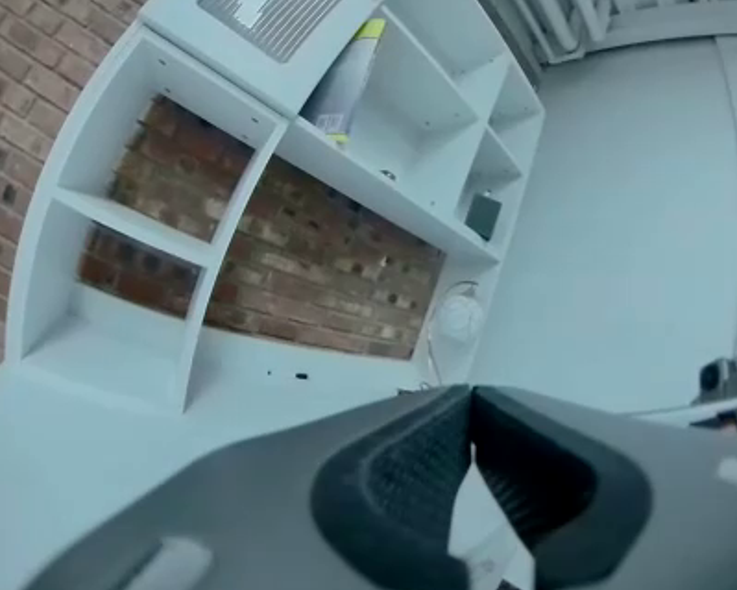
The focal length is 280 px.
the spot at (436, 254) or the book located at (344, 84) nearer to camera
The book located at (344, 84).
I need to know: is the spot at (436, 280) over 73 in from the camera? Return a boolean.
False
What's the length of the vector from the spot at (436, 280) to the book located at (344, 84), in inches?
30.9 in.
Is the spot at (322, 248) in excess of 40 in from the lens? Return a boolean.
False
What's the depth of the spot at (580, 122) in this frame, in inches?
35.4 in.
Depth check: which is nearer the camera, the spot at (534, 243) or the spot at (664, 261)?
The spot at (664, 261).
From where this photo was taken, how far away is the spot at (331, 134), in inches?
18.6 in.
